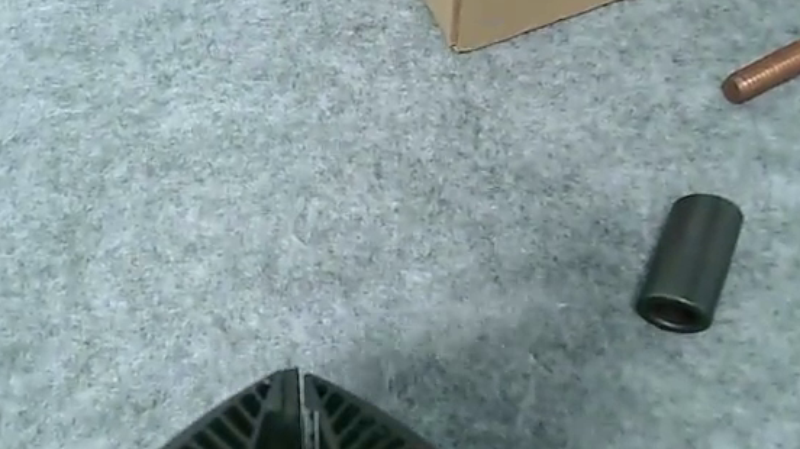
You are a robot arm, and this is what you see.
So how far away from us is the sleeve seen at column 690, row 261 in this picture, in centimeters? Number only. 15.2
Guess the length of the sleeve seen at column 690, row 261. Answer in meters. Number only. 0.035
